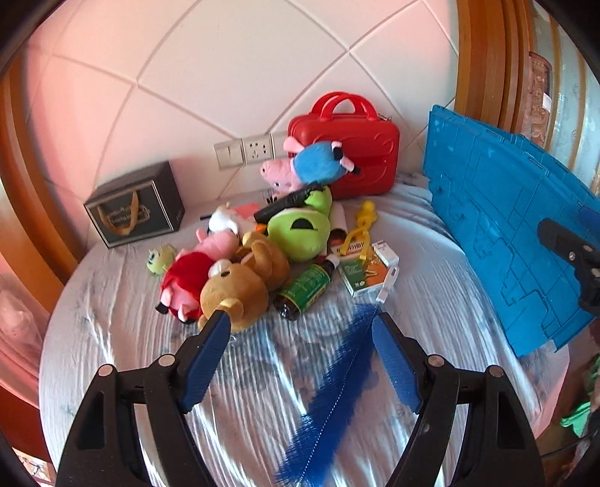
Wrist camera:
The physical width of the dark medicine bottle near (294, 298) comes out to 2 inches.
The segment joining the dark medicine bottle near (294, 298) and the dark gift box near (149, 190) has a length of 17 inches.
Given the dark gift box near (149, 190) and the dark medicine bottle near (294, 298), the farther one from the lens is the dark gift box.
